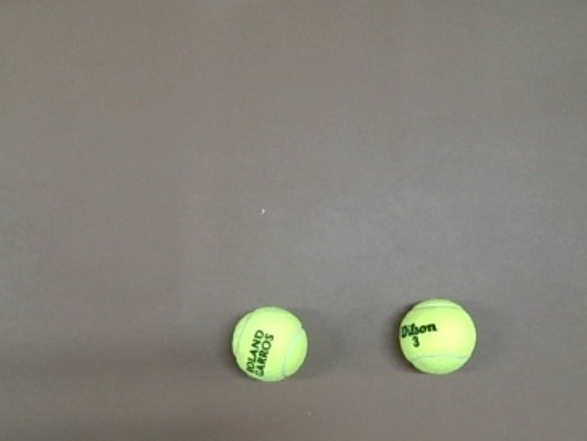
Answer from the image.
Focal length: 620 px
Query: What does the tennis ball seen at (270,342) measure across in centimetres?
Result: 6.6 cm
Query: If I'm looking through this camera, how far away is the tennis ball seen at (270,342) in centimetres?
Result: 54.2 cm
